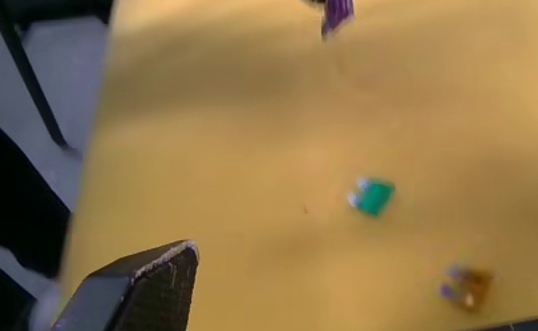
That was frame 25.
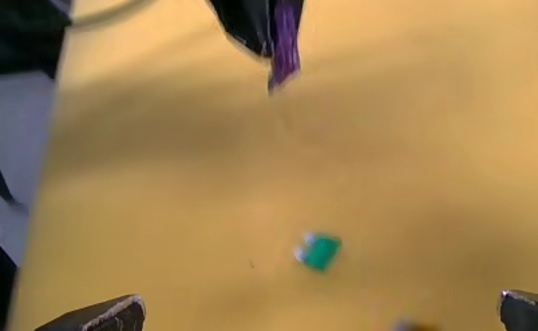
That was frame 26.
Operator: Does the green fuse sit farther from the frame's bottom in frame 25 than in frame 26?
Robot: Yes
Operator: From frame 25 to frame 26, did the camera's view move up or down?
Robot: Up
